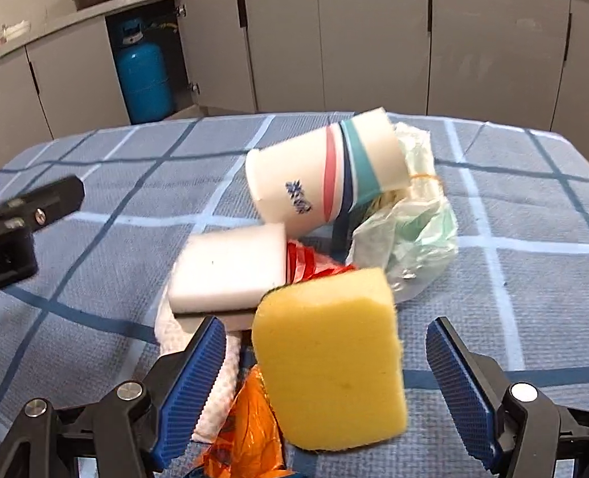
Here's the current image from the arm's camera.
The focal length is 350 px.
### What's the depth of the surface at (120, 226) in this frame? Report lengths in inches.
11.3 in.

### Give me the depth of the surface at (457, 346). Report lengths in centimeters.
8.9 cm.

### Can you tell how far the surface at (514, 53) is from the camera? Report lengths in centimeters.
77.8 cm.

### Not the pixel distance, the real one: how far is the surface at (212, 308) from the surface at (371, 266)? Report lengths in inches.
3.3 in.

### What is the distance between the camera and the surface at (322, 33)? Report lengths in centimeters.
114.9 cm.

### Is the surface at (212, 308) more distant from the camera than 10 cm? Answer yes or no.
Yes.

